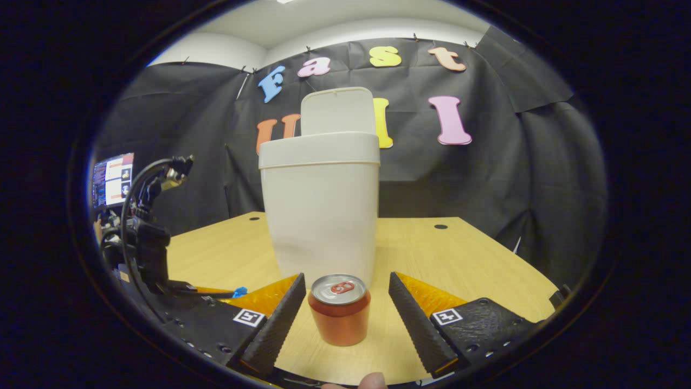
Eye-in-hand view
Q: Judging by depth only, is the surface at (462, 287) nearer to the viewer than the pop can at (339, 308)? Write 1 for yes and 0 for no.
A: 0
Q: Judging by depth only, is the surface at (377, 189) nearer to the viewer than the surface at (431, 128)? Write 1 for yes and 0 for no.
A: 1
Q: Judging by depth only, is the surface at (398, 197) nearer to the viewer than the surface at (277, 104)? Write 1 for yes and 0 for no.
A: 1
